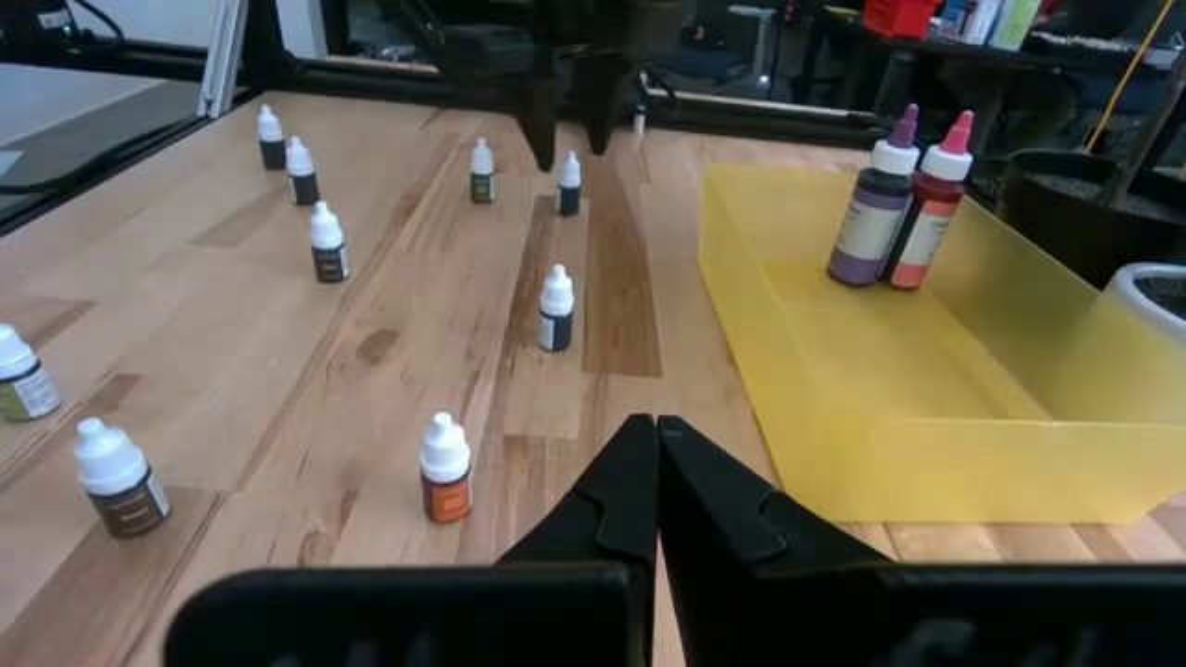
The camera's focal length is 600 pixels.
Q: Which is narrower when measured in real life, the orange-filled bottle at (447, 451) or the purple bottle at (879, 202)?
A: The orange-filled bottle
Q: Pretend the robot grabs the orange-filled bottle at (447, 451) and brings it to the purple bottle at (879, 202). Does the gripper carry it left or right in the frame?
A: Right
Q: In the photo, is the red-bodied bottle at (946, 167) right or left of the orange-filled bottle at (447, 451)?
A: Right
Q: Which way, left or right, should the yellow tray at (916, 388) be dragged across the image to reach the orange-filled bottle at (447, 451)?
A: Left
